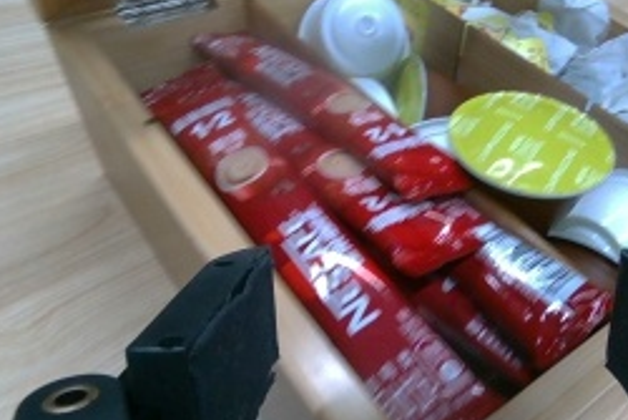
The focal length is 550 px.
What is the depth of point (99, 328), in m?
0.210
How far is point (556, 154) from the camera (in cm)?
16.7
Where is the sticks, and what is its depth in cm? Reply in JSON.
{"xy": [362, 242], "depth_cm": 14.9}
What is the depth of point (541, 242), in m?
0.156
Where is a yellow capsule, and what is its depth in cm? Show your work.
Position in the image: (531, 142)
Endpoints: (448, 125), (613, 166)
Apparent size = √((613 − 448)² + (166 − 125)²) = 170 px
Actual size ≈ 5.2 cm
Depth = focal length × actual size ÷ apparent size = 550 × 5.2 ÷ 170 = 16.8 cm
